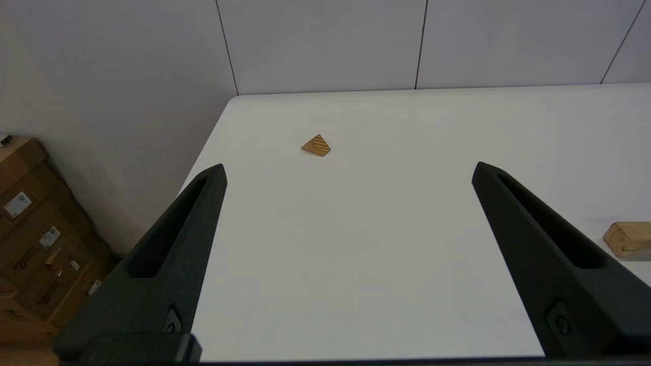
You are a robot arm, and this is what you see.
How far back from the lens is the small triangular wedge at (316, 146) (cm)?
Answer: 56.8 cm.
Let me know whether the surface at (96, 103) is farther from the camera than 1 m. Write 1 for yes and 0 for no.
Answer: 0
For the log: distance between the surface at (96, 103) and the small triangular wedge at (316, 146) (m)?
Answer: 0.587 m.
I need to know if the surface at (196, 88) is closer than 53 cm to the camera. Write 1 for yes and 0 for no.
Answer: 0
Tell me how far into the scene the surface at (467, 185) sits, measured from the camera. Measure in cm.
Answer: 48.2 cm.
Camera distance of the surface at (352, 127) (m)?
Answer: 0.616 m.
